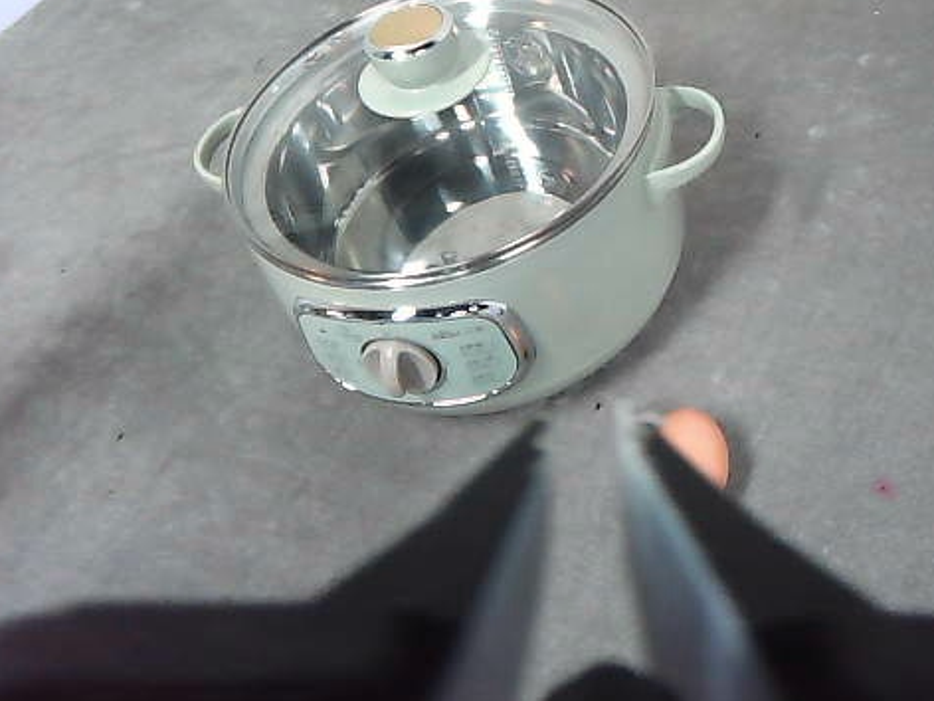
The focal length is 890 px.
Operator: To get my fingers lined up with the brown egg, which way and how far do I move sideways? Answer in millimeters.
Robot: Roughly 47mm to the right for the brown egg.
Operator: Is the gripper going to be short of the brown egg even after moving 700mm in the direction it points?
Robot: no
